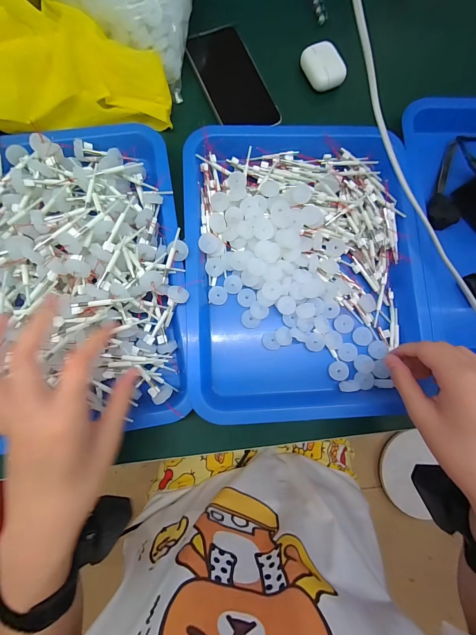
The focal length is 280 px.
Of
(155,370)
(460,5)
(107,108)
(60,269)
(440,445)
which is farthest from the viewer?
(460,5)

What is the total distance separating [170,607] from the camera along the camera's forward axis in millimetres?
227

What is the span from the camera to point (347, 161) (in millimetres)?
339

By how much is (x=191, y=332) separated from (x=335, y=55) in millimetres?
390

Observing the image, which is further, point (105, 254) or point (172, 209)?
point (172, 209)

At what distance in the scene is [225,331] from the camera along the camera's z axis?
0.320m

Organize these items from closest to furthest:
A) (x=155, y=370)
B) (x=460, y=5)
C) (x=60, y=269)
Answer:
(x=60, y=269)
(x=155, y=370)
(x=460, y=5)

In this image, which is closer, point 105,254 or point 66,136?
point 105,254

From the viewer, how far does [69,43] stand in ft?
0.957

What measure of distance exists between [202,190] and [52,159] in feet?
0.499

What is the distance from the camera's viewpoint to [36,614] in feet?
0.656

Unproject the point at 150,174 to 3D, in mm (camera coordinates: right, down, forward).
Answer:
(-104, -170, 334)

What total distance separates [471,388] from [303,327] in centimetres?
15.3

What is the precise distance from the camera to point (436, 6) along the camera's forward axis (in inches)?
17.49

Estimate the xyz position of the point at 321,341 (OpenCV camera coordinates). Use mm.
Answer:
(93, 27, 315)

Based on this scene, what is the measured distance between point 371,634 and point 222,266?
1.127ft

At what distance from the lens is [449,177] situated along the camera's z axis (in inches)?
14.02

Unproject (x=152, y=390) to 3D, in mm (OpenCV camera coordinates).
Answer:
(-84, 72, 277)

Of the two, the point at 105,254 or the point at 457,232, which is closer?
the point at 105,254

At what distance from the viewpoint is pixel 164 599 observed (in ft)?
0.782

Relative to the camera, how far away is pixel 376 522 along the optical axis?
1091mm

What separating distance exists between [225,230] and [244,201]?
3.7 centimetres

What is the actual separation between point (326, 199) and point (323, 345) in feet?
0.552
